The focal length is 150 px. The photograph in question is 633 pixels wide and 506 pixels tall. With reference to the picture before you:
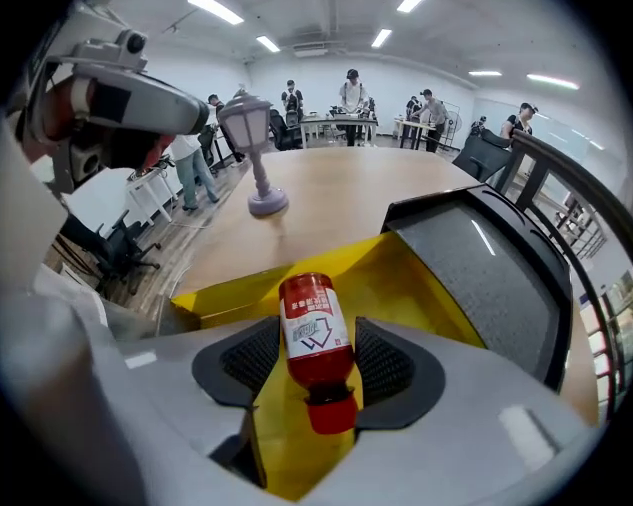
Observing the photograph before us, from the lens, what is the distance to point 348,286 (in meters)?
0.170

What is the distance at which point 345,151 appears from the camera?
18.34 inches

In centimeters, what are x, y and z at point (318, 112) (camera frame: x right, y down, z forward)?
(9.4, -501.9, 419.6)

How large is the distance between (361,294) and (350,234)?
93 mm

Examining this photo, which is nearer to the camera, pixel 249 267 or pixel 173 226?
pixel 249 267

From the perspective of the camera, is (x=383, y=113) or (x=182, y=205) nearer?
(x=182, y=205)

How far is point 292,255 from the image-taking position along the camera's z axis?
7.90 inches

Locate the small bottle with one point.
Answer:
(316, 337)

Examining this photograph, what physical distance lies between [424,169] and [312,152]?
381mm

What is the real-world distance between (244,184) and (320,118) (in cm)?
263.5

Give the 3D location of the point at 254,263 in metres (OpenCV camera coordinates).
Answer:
(-0.083, 0.014, 0.194)

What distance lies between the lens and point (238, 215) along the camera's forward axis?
0.266 metres

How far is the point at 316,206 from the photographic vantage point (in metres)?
0.267

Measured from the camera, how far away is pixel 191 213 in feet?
6.109

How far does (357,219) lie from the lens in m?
0.240

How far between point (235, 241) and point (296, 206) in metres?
0.124

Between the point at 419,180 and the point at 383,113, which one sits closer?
the point at 419,180

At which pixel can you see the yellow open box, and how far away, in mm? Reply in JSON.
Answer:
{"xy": [396, 285], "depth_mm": 166}

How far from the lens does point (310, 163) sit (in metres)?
0.403
